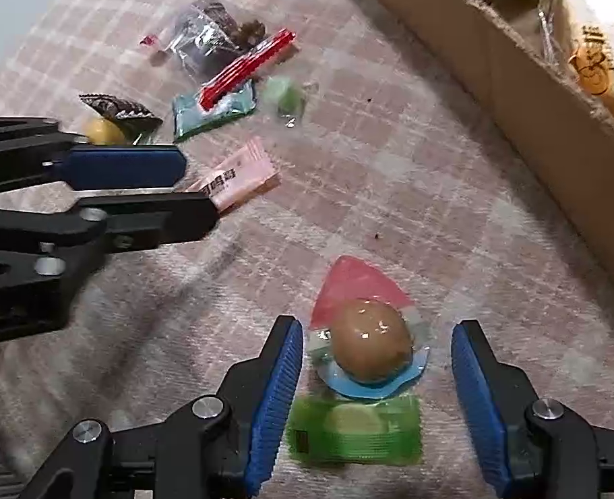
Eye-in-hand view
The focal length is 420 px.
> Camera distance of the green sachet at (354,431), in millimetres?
131 mm.
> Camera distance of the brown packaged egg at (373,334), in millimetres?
130 mm.
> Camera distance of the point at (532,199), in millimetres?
135 mm.
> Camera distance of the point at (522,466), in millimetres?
62 mm.
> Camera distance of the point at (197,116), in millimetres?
189 mm.
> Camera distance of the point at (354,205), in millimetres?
157 mm.
